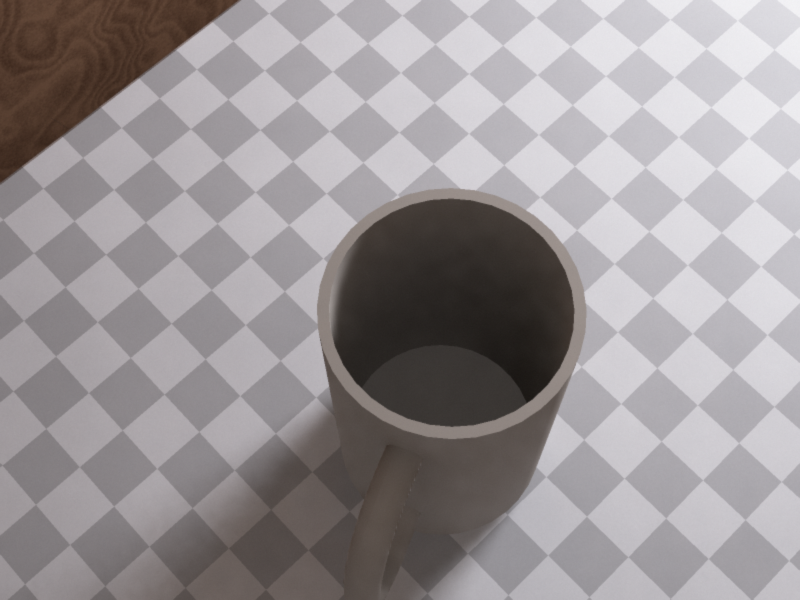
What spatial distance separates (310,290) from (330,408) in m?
0.04

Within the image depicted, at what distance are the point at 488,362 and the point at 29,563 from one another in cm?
16.3

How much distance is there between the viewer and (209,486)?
1.323ft

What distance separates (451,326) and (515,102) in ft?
0.34

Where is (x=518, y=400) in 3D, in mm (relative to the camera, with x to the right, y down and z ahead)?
(39, 33, 409)

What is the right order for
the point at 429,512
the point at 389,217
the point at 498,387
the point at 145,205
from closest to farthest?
the point at 389,217 → the point at 429,512 → the point at 498,387 → the point at 145,205

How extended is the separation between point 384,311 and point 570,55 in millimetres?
150

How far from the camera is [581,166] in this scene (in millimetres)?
447

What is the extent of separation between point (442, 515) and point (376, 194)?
5.04 inches

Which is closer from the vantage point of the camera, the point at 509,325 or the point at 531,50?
the point at 509,325

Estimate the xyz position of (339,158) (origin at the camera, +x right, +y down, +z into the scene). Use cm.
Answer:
(-2.2, -5.2, 44.9)

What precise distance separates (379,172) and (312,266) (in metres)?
0.04

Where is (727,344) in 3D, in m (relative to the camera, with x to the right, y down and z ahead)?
(0.112, 0.015, 0.421)

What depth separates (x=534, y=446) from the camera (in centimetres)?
33.5

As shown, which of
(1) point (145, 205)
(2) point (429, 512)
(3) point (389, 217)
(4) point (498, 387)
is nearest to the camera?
(3) point (389, 217)

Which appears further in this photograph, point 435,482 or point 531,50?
point 531,50

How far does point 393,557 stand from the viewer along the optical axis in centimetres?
36.2

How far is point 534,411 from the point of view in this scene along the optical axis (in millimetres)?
294

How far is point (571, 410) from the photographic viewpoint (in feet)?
1.35

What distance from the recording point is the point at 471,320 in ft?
1.28

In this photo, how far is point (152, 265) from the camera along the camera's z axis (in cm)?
43.3

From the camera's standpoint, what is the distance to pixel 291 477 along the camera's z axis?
40.4 cm
